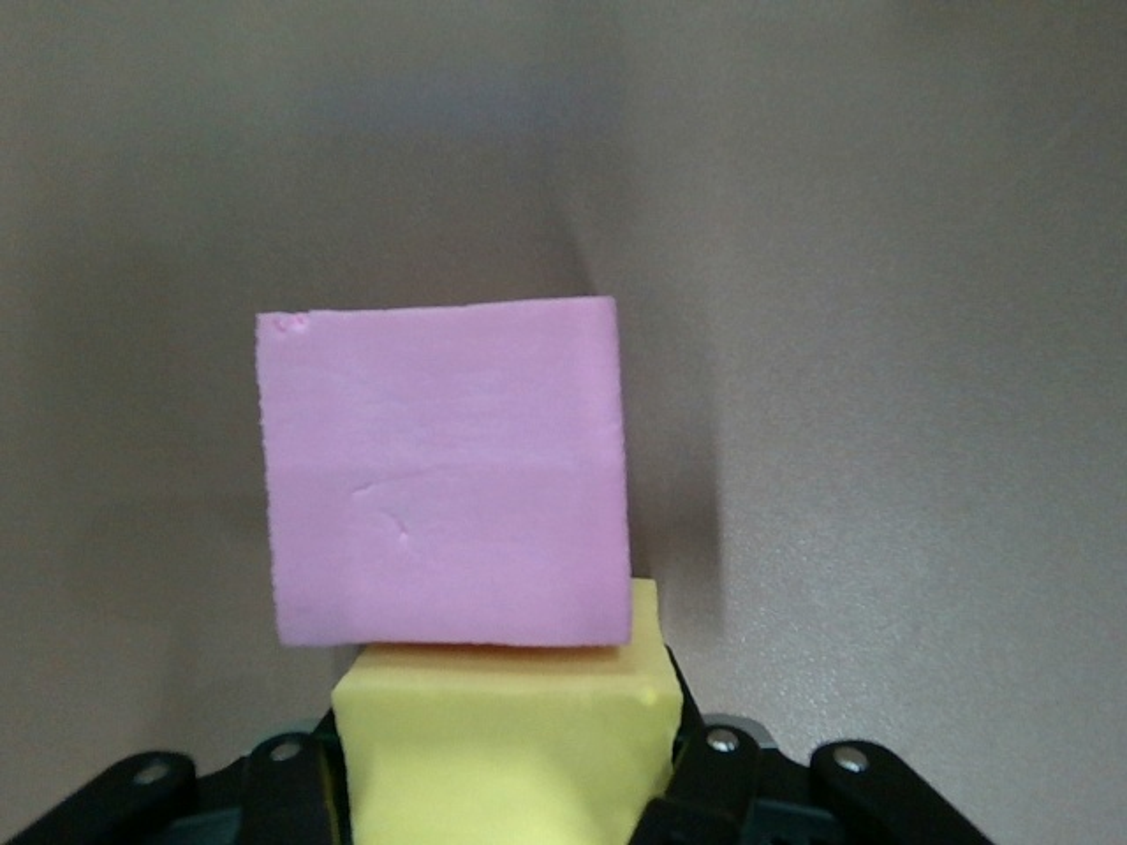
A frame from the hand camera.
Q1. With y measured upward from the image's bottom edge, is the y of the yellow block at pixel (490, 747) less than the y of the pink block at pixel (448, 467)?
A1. Yes

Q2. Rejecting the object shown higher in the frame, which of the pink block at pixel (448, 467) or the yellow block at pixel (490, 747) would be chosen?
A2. The yellow block

